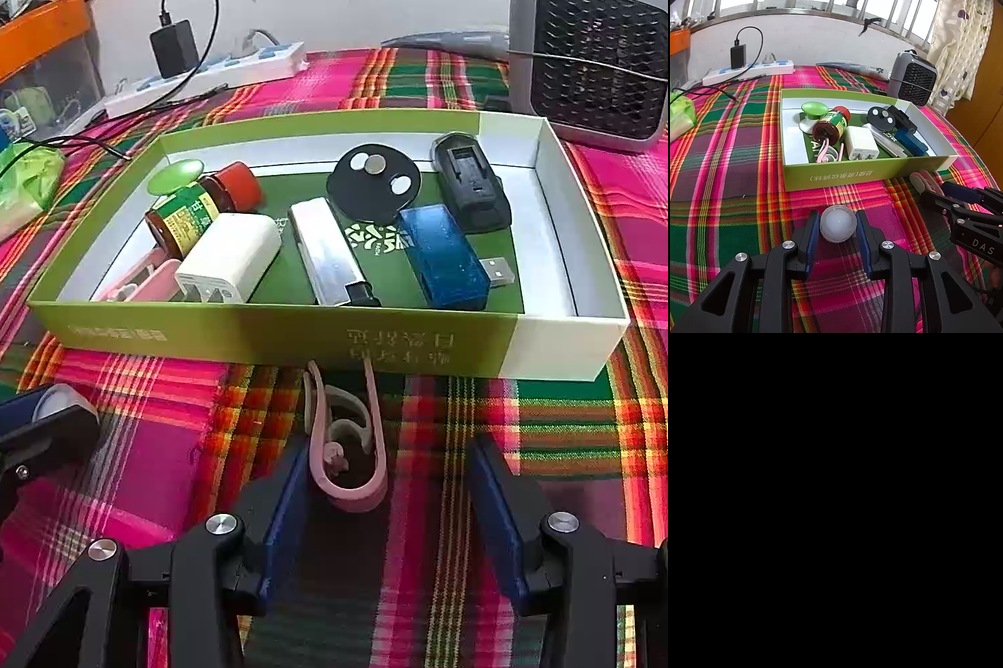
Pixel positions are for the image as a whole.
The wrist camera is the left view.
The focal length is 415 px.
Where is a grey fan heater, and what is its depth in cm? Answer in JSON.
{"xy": [595, 61], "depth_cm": 18.7}
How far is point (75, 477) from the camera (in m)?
0.12
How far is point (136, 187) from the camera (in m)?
0.20
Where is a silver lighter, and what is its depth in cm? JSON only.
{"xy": [330, 262], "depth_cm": 16.3}
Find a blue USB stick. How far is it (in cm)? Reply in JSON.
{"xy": [445, 256], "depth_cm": 15.6}
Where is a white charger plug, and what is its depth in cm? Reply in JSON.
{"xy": [229, 258], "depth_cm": 15.5}
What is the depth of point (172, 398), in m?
0.14
